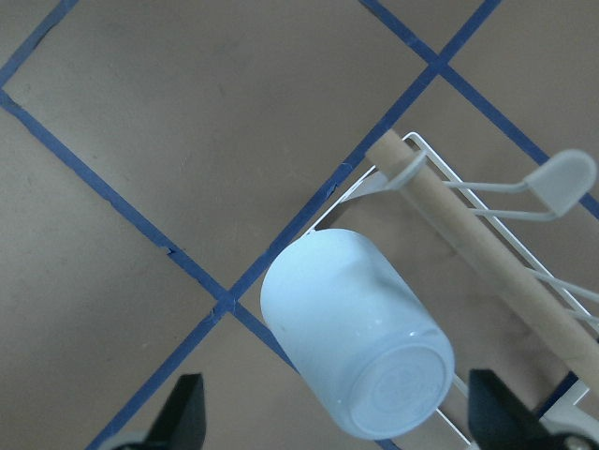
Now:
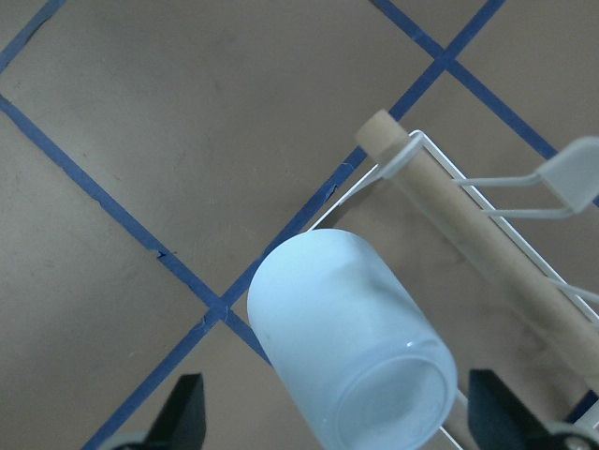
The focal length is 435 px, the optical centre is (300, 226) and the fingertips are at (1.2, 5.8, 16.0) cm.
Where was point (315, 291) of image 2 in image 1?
[326, 287]
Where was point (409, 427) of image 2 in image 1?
[412, 405]
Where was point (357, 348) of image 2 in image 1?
[367, 338]
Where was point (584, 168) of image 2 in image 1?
[566, 178]
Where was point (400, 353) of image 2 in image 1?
[405, 342]
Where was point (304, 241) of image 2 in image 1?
[313, 241]
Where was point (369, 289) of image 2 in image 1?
[375, 285]
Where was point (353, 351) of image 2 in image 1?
[363, 341]
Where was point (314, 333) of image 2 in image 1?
[326, 325]
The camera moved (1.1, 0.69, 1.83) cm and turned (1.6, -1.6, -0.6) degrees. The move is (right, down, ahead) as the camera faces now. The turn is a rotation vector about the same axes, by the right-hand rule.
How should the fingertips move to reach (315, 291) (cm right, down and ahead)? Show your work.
Match in image 1: (326, 287)
Lens distortion: small
Corrected for the turn = (326, 287) rotated by (-1.6, 1.6, 0.6) degrees = (338, 300)
Shift in x = 338 - 315 = 23 px
Pixels from centre = 338 - 300 = 38 px
Depth = (focal length × move right - pixels from centre × move ahead) / shift = (435 × 1.1 - 38 × 1.83) / 23 = (478.5 - 69.54) / 23 = 408.96 / 23 = 17.8 cm
Right of the camera = (x - centre x) × depth / focal length = (315 - 300) × 17.8 / 435 = 0.6 cm
Down from the camera = (y - centre y) × depth / focal length = (291 - 226) × 17.8 / 435 = 2.7 cm
From the fingertips = (right, down, depth) - fingertips = (0.6, 2.7, 17.8) - (1.2, 5.8, 16.0) = (-0.6, -3.1, 1.8) cm
Between the fingers? no
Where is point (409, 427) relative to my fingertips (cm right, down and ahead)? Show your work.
Match in image 1: (412, 405)
Lens distortion: small
Corrected for the turn = (412, 405) rotated by (-1.6, 1.6, 0.6) degrees = (425, 422)
Shift in x = 425 - 409 = 16 px
Pixels from centre = 425 - 300 = 125 px
Depth = (focal length × move right - pixels from centre × move ahead) / shift = (435 × 1.1 - 125 × 1.83) / 16 = (478.5 - 228.75) / 16 = 249.75 / 16 = 15.6 cm
Right of the camera = (x - centre x) × depth / focal length = (409 - 300) × 15.6 / 435 = 3.9 cm
Down from the camera = (y - centre y) × depth / focal length = (427 - 226) × 15.6 / 435 = 7.2 cm
From the fingertips = (right, down, depth) - fingertips = (3.9, 7.2, 15.6) - (1.2, 5.8, 16.0) = (2.7, 1.4, -0.4) cm
Between the fingers? maybe
